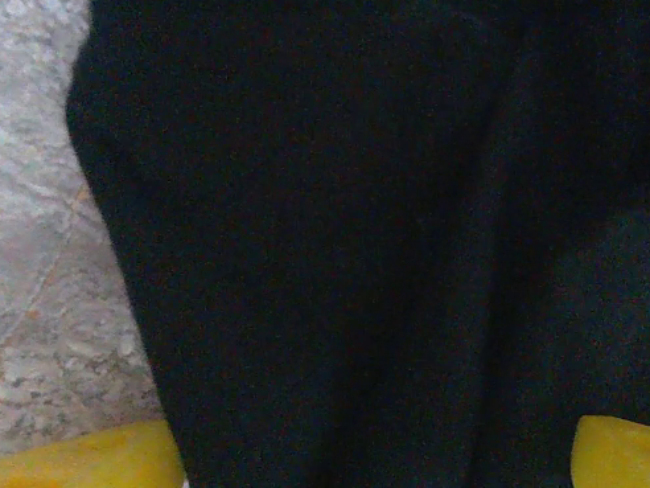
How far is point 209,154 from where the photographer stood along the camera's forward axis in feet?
0.267

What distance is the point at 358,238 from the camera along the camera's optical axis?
88 mm

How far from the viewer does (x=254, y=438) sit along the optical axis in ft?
0.293

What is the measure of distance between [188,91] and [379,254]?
0.040 meters

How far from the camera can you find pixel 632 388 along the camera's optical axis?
9.6cm

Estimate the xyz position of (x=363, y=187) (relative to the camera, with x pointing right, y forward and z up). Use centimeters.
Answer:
(0.7, 8.5, 0.9)

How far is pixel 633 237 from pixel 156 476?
92mm

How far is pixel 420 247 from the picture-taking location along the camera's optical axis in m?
0.091

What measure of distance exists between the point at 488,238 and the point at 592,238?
2.0cm

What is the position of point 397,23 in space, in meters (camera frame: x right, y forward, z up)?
(0.011, 0.080, 0.034)

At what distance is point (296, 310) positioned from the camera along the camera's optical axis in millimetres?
88

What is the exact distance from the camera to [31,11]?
0.072 m

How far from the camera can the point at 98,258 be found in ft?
0.271

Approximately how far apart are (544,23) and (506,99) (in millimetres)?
14

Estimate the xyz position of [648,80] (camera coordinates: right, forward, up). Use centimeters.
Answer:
(5.6, 8.5, 2.9)

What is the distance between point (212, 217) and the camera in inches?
3.27
